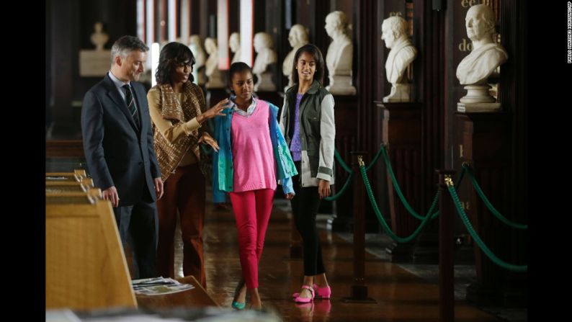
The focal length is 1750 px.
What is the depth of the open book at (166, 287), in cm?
751.1
